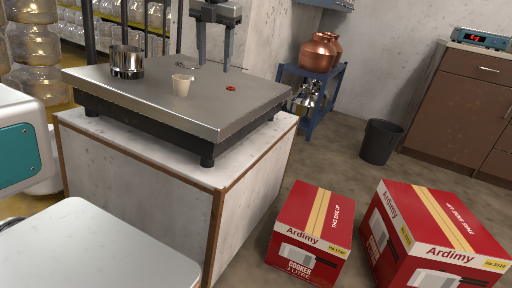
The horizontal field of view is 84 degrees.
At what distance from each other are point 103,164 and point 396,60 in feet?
8.232

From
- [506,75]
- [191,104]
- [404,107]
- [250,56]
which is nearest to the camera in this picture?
[191,104]

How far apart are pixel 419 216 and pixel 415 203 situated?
82mm

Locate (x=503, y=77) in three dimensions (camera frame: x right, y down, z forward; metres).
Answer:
(1.550, -0.416, 1.776)

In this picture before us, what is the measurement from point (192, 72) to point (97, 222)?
0.670 metres

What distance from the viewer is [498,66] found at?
5.799 ft

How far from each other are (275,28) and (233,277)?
142.0cm

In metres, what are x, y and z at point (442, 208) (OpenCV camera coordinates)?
(0.718, 0.248, 1.092)

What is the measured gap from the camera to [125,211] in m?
0.943

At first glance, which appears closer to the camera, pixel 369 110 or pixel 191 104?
pixel 191 104

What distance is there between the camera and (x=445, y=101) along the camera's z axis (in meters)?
1.952

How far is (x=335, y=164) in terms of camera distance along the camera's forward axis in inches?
74.43

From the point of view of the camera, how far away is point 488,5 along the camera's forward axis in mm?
2143

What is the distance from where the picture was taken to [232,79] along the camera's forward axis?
1093 millimetres

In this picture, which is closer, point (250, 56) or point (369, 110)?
point (250, 56)

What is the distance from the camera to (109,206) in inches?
38.34

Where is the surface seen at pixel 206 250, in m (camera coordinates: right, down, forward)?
(-0.145, 0.312, 0.830)

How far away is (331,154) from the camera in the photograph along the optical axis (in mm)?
2012

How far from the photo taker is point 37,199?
1163 mm

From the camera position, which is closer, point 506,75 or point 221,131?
point 221,131

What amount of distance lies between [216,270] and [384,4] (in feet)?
8.213

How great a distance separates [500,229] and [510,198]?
0.510 meters

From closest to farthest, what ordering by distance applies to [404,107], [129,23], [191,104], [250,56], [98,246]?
[98,246] → [191,104] → [250,56] → [129,23] → [404,107]
